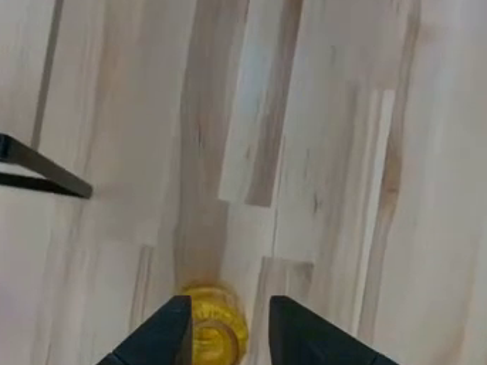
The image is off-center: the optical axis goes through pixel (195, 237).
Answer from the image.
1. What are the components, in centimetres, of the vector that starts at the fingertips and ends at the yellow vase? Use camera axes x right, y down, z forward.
[0.0, 3.8, 16.9]
